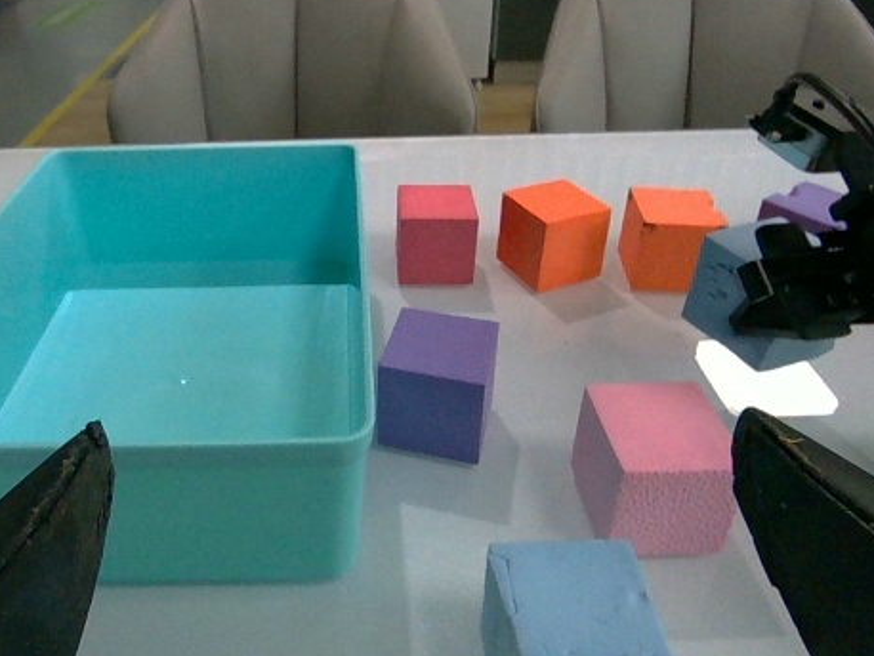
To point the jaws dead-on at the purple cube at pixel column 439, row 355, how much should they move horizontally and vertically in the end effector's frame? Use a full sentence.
The sideways and vertical offset from the gripper's axis to the purple cube at pixel column 439, row 355 is 5.1 centimetres to the right and 18.5 centimetres down.
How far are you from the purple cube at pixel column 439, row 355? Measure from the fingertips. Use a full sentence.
The purple cube at pixel column 439, row 355 is located 32.0 centimetres from the end effector's fingertips.
